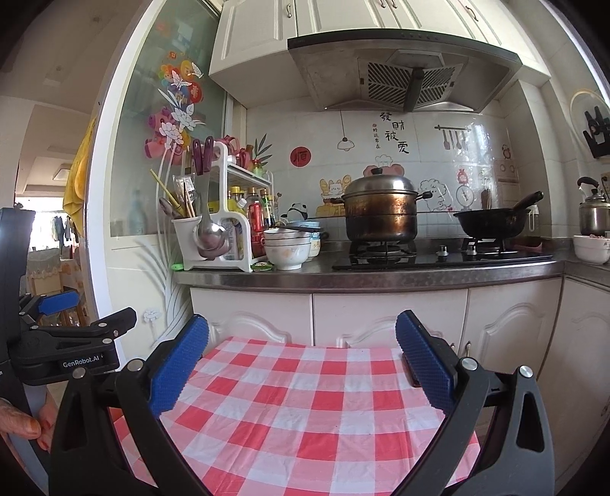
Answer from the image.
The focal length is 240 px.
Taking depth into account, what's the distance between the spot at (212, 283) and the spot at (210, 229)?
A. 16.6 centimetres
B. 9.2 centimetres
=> A.
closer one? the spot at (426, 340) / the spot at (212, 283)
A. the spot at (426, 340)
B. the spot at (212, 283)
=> A.
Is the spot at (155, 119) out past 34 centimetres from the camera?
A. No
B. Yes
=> B.
